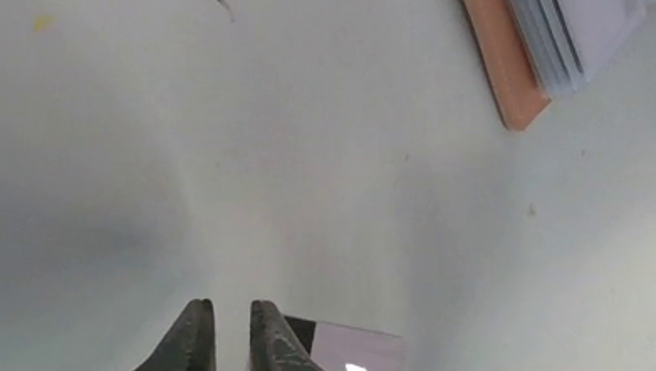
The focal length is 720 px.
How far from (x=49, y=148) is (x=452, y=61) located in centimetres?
12.8

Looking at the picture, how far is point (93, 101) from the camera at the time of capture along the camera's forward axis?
0.152 metres

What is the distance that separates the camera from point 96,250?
5.93 inches

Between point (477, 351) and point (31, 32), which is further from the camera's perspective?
point (477, 351)

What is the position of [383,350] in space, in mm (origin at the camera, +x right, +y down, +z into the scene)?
(15, 47, 204)

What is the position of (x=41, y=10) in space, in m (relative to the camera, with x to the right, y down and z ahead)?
(-0.060, -0.036, 0.145)

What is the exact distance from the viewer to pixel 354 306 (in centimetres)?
19.8

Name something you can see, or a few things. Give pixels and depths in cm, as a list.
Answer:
- credit card [353, 363]: 19.7 cm

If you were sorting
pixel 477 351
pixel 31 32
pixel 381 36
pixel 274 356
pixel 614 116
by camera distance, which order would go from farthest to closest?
pixel 614 116 > pixel 477 351 > pixel 381 36 > pixel 31 32 > pixel 274 356

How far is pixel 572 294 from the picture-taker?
0.866 feet

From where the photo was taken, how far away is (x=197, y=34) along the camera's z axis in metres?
0.169

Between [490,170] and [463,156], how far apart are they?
1.4cm

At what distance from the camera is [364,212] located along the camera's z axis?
0.202 m

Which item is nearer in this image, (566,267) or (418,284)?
(418,284)

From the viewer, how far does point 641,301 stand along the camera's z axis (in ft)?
0.963

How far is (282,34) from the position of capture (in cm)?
18.5

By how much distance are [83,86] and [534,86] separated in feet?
0.492
